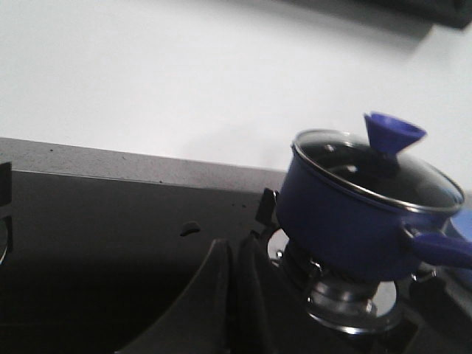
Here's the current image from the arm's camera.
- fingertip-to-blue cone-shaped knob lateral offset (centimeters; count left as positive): -14
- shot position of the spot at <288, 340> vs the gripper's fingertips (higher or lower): lower
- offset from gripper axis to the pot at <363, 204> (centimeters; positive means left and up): [-11, -7]
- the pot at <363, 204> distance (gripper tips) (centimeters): 21
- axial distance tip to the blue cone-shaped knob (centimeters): 22
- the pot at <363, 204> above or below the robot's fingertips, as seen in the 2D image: above
